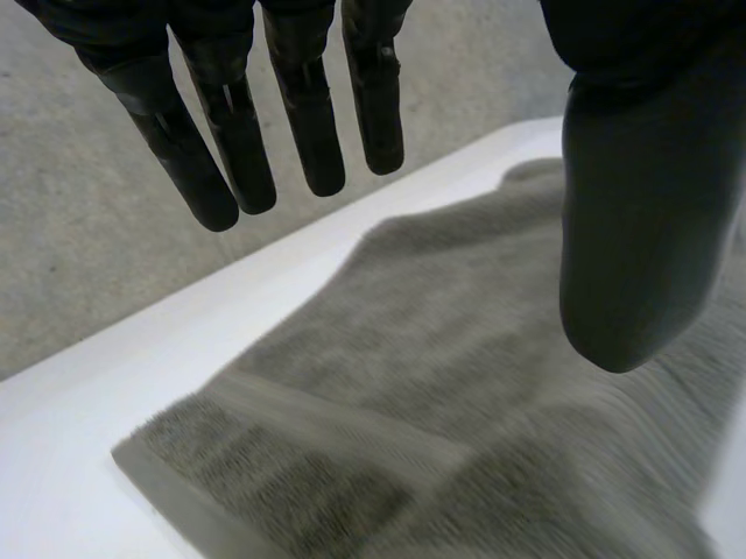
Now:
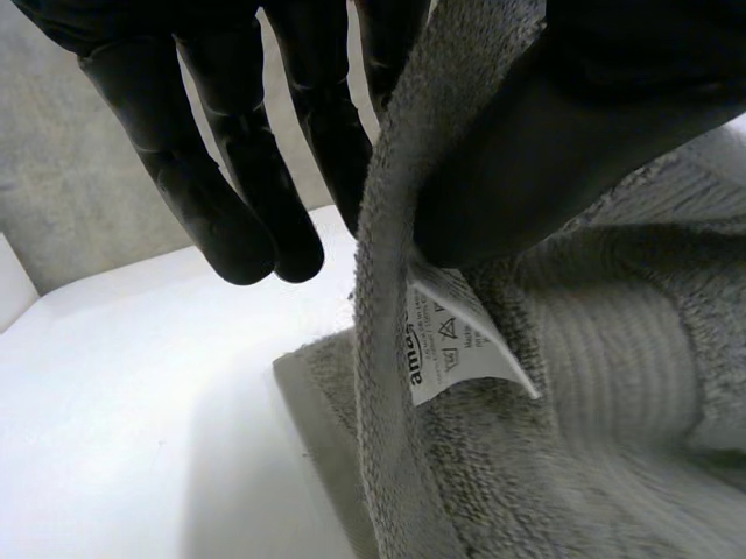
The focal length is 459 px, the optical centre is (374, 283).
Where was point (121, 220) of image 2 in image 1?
out of view
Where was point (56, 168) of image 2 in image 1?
out of view
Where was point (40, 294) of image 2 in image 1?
out of view
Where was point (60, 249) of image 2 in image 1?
out of view
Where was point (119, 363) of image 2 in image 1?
out of view
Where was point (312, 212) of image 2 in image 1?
[116, 326]
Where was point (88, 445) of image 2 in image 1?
out of view
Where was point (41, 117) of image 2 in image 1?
out of view
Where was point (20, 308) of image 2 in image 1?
out of view
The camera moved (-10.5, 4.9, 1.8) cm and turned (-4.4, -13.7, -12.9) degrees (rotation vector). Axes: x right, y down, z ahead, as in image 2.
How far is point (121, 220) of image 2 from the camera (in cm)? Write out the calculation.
Same point in image 1: out of view, so can't triangulate
Depth by eye ~ 61.5 cm
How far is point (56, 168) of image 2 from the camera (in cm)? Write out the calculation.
Same point in image 1: out of view, so can't triangulate
Depth by eye ~ 57.4 cm
